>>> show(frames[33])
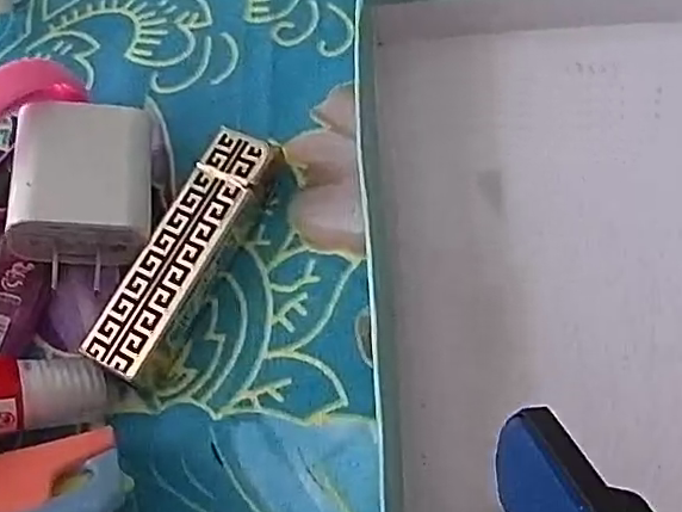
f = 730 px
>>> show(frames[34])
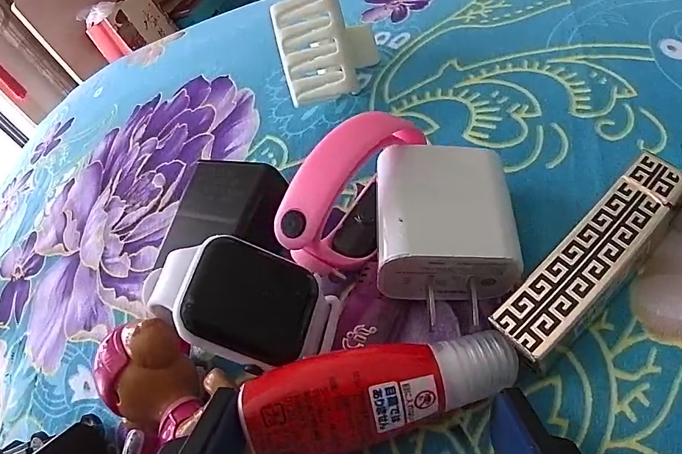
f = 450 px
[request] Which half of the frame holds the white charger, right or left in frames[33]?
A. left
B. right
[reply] A. left
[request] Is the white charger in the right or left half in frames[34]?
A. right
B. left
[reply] A. right
